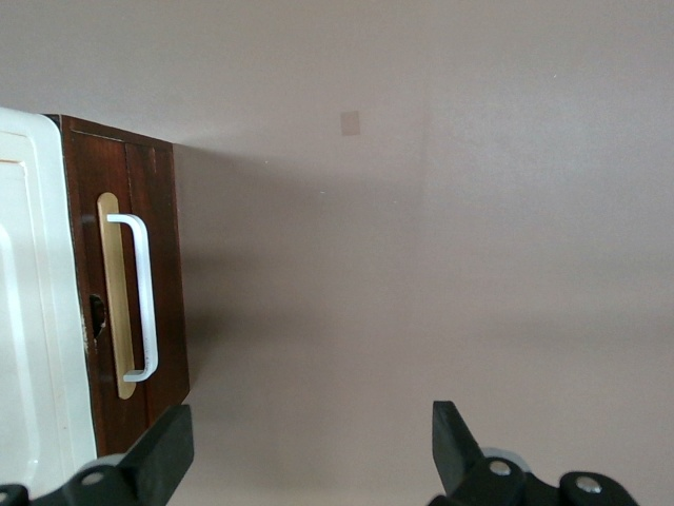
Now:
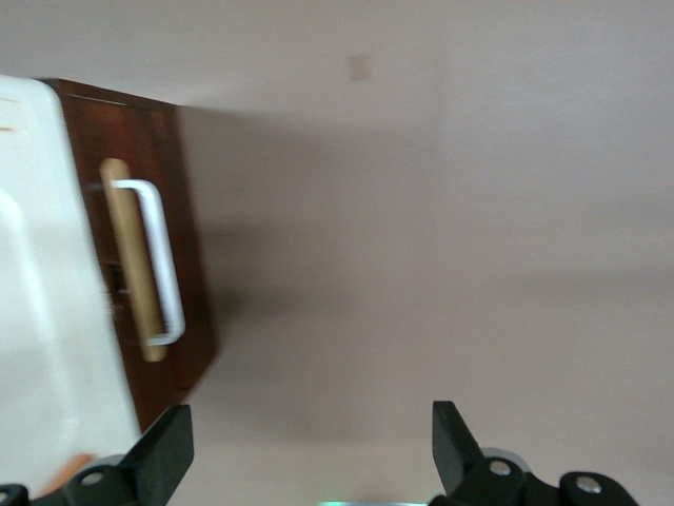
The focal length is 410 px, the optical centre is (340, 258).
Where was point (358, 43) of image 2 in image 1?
[350, 101]
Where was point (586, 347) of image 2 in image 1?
[554, 401]
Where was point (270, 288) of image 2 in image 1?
[248, 327]
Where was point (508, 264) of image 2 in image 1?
[482, 315]
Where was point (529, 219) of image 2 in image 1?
[503, 274]
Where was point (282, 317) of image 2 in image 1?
[259, 358]
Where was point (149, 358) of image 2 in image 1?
[121, 395]
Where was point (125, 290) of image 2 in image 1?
[105, 324]
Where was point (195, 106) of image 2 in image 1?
[189, 146]
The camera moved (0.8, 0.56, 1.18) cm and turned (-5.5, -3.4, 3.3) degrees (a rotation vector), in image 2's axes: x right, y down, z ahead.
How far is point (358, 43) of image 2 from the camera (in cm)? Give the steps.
Match in image 1: (350, 101)
Lens distortion: small
With the camera's turn undone = (350, 101) rotated by (5.5, 3.4, -3.3) degrees = (365, 52)
Shift in y = 52 - 43 = 9 px, too small to triangulate
Depth by eye ≈ 47.0 cm
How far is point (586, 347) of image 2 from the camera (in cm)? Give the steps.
Match in image 1: (554, 401)
Lens distortion: small
With the camera's turn undone = (554, 401) rotated by (5.5, 3.4, -3.3) degrees = (586, 349)
Shift in y = 349 - 347 = 2 px, too small to triangulate
Depth by eye ≈ 55.6 cm
